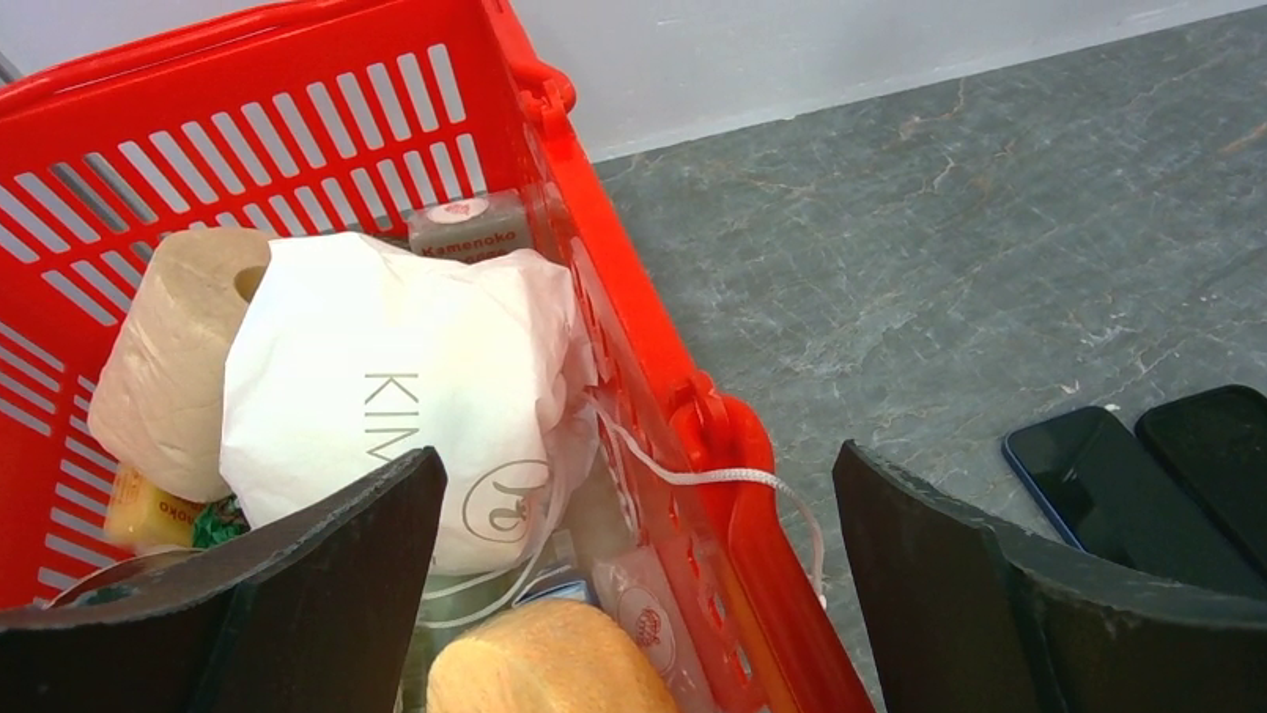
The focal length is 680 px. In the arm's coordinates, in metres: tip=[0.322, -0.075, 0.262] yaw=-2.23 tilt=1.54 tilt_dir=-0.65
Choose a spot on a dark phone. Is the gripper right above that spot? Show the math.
Dark phone: pixel (1121, 512)
Spot straight below the gripper: (687, 630)
Gap right in the image ~ 0.232 m
Gap up in the image ~ 0.091 m
Image right, in the arm's axes = (cos(yaw), sin(yaw)) = (cos(-2.23), sin(-2.23)) = (-0.612, -0.790)
Image up, in the arm's axes = (-sin(yaw), cos(yaw)) = (0.790, -0.612)
Move = gap right * image right + gap up * image up = 0.232 * (-0.612, -0.790) + 0.091 * (0.790, -0.612) = (-0.070, -0.239) m
Target = tip + move = (0.322, -0.075) + (-0.070, -0.239) = (0.252, -0.314) m
Distance to move = sqrt((-0.070)**2 + (-0.239)**2) = 0.249 m
Lined up (within 0.02 m)? 0.249 >= 0.02, so no
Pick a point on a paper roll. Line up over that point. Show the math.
Paper roll: pixel (153, 417)
Spot straight below the gripper: (687, 630)
Gap right in the image ~ -0.250 m
Gap up in the image ~ 0.106 m
Image right, in the arm's axes = (cos(yaw), sin(yaw)) = (cos(-2.23), sin(-2.23)) = (-0.612, -0.790)
Image up, in the arm's axes = (-sin(yaw), cos(yaw)) = (0.790, -0.612)
Move = gap right * image right + gap up * image up = -0.250 * (-0.612, -0.790) + 0.106 * (0.790, -0.612) = (0.237, 0.133) m
Target = tip + move = (0.322, -0.075) + (0.237, 0.133) = (0.559, 0.058) m
Distance to move = sqrt(0.237**2 + 0.133**2) = 0.272 m
Lined up before moving (within 0.02 m)? 0.272 >= 0.02, so no
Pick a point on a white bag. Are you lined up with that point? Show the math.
White bag: pixel (403, 353)
Spot straight below the gripper: (687, 630)
Gap right in the image ~ -0.083 m
Gap up in the image ~ 0.067 m
Image right, in the arm's axes = (cos(yaw), sin(yaw)) = (cos(-2.23), sin(-2.23)) = (-0.612, -0.790)
Image up, in the arm's axes = (-sin(yaw), cos(yaw)) = (0.790, -0.612)
Move = gap right * image right + gap up * image up = -0.083 * (-0.612, -0.790) + 0.067 * (0.790, -0.612) = (0.104, 0.025) m
Target = tip + move = (0.322, -0.075) + (0.104, 0.025) = (0.426, -0.050) m
Distance to move = sqrt(0.104**2 + 0.025**2) = 0.107 m
Lined up (within 0.02 m)? 0.107 >= 0.02, so no
